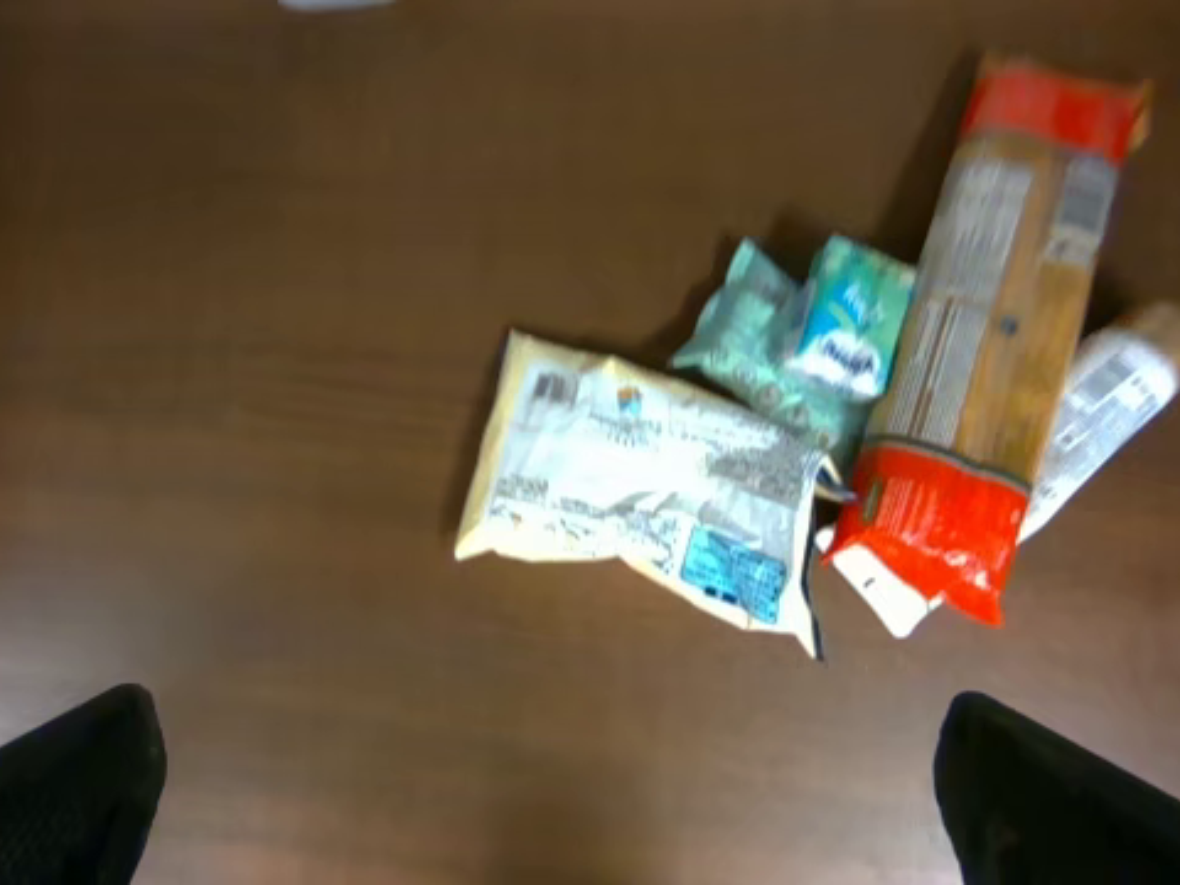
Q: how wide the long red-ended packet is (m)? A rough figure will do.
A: 0.08 metres
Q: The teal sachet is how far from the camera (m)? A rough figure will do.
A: 0.41 metres
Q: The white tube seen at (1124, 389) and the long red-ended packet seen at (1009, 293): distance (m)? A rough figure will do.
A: 0.07 metres
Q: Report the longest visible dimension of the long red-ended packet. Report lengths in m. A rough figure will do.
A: 0.32 metres
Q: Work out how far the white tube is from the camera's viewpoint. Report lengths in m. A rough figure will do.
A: 0.40 metres
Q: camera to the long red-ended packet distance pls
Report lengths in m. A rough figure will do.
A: 0.40 metres
